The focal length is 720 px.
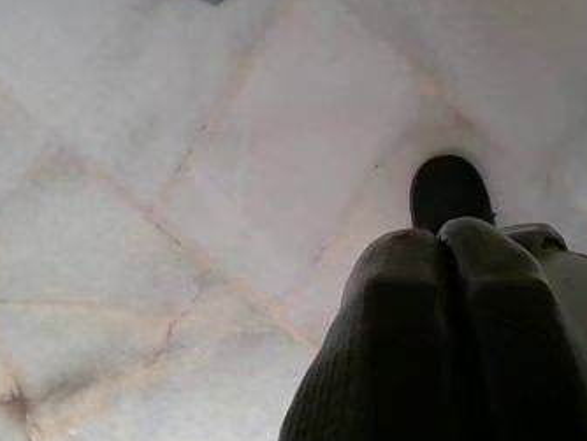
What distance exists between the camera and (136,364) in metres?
0.661

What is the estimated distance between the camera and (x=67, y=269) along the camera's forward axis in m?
0.663

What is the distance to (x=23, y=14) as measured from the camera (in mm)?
644

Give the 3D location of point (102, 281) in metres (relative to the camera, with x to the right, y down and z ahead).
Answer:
(-0.168, 0.054, 0.659)

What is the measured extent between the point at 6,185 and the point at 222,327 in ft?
0.755

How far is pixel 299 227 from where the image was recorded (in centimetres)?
62.5

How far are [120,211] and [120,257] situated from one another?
0.041 m

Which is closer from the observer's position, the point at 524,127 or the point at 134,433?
the point at 524,127

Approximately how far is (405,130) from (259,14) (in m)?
0.159

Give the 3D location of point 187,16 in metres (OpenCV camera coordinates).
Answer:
(-0.090, -0.175, 0.621)

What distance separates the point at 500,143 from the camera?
59.4 cm

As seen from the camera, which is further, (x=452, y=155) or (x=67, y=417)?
(x=67, y=417)

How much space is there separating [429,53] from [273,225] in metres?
0.201

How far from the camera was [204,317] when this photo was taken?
25.44 inches

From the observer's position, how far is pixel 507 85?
588mm

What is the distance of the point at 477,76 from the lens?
591mm

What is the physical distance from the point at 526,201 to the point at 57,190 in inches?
16.24

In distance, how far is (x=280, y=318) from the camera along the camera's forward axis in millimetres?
635

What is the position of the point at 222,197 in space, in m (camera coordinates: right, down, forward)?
(-0.061, -0.021, 0.633)

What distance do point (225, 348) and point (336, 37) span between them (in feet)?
0.949
